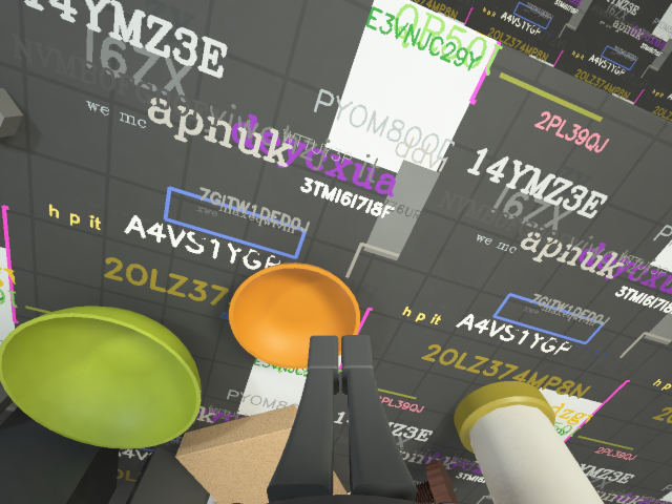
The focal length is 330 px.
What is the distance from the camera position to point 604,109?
20.7cm

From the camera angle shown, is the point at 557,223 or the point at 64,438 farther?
the point at 64,438

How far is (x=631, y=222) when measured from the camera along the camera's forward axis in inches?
9.56

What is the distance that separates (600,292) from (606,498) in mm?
330

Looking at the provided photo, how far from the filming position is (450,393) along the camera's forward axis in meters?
0.320

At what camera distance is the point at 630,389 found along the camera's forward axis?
0.324 meters

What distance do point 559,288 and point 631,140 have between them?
0.375 feet

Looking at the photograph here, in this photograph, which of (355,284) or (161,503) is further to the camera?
(161,503)

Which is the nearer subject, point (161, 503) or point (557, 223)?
point (557, 223)

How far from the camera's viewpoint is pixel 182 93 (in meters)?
0.197

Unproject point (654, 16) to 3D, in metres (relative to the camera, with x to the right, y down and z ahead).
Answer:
(0.869, -0.643, 0.913)

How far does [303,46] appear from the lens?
0.188m

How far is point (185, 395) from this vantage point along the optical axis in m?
0.284

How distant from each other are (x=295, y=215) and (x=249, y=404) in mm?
200

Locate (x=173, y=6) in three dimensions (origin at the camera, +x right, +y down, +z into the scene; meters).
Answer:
(-0.086, -0.130, 0.178)

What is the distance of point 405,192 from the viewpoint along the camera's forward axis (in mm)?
228

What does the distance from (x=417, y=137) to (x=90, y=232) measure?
233mm
